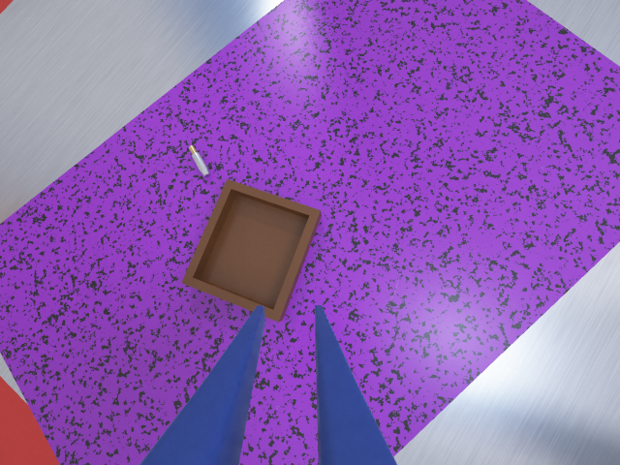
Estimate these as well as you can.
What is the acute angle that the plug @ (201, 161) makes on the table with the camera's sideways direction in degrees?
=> 59°.
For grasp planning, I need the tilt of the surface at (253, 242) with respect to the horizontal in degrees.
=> 0°.
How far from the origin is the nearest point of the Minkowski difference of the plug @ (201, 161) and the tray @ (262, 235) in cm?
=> 2.5 cm.
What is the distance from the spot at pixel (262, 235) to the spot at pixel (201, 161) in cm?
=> 9.4 cm.
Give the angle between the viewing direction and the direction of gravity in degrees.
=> 13°.
